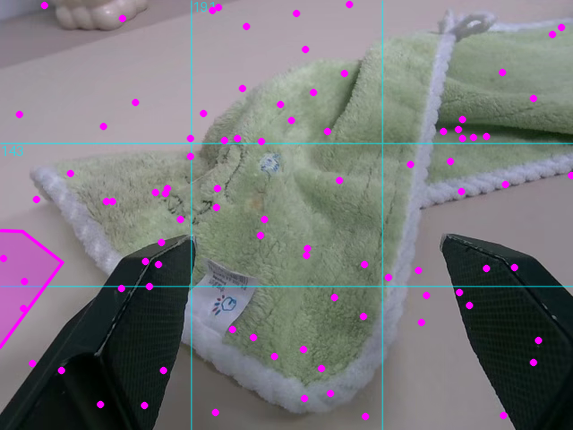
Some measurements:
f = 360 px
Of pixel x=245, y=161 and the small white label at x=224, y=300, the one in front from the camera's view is the small white label at x=224, y=300.
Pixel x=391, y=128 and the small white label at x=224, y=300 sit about 4 inches from each other.
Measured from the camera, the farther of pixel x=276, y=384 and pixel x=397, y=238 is pixel x=397, y=238.
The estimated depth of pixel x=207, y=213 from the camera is 6 inches.
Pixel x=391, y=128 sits 7 inches from the camera.
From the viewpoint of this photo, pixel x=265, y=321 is 5 inches away.
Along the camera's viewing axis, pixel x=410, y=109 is 7 inches out.
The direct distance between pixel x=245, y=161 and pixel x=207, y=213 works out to 1 inch.
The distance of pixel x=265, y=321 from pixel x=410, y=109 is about 5 inches.
